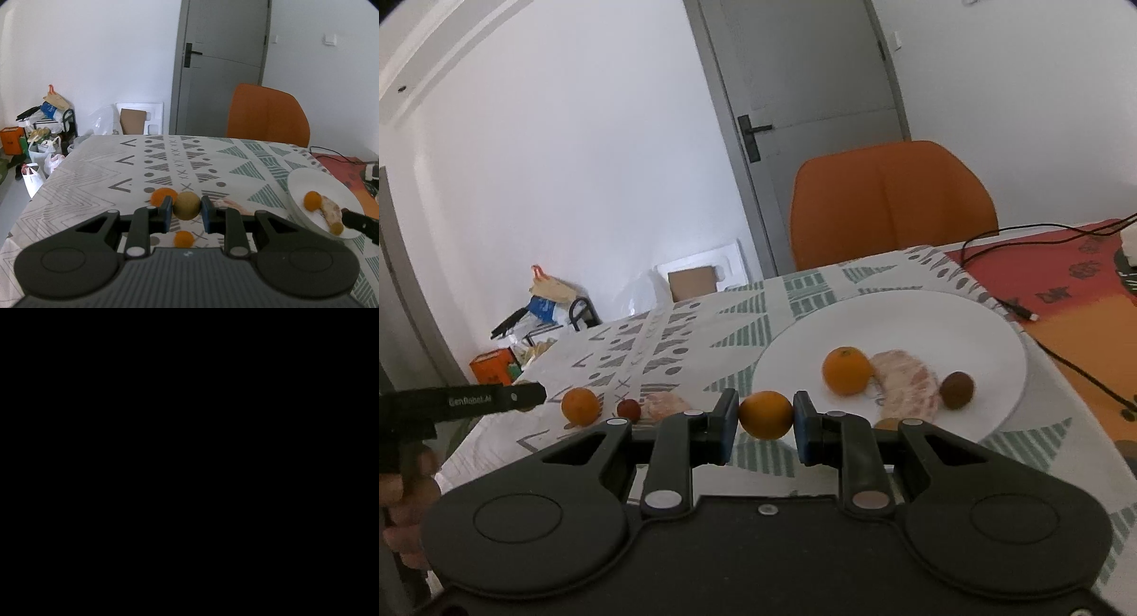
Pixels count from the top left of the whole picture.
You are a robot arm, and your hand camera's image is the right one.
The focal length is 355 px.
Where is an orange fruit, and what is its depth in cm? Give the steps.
Position in the image: (765, 413)
Endpoints: (765, 390), (765, 440)
Size in the image = 440 - 390 = 50 px
True size ~ 1.8 cm
Distance = focal length * true size / size in the image = 355 * 1.8 / 50 = 12.8 cm
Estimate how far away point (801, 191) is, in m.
0.71
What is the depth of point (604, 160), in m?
1.54
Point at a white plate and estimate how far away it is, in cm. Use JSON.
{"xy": [922, 314], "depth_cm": 29.7}
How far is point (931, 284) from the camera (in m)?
0.39
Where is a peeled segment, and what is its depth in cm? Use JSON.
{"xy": [908, 381], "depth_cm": 23.6}
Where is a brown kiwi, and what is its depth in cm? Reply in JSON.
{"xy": [957, 389], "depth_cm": 20.8}
